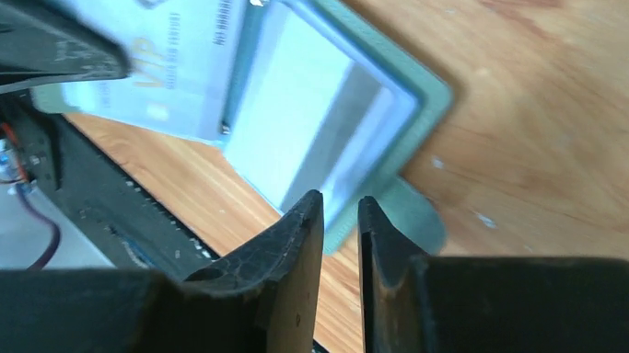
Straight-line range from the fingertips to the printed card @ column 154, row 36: 9.2 cm.
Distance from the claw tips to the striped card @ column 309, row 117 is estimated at 3.3 cm.
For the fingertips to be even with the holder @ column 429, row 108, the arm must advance 1.1 cm.
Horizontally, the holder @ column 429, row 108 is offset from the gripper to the right.
